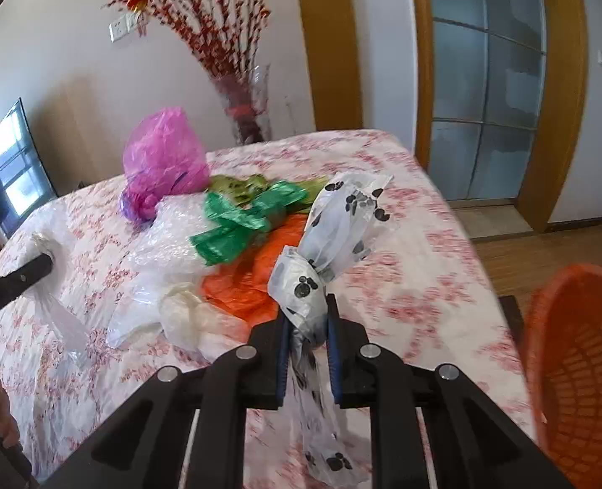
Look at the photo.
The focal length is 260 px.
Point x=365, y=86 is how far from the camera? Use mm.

~710 mm

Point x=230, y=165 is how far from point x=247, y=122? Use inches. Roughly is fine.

~7 in

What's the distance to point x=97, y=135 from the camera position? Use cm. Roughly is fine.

~78 cm

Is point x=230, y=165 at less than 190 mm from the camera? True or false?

false

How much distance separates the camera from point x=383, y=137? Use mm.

~394 mm

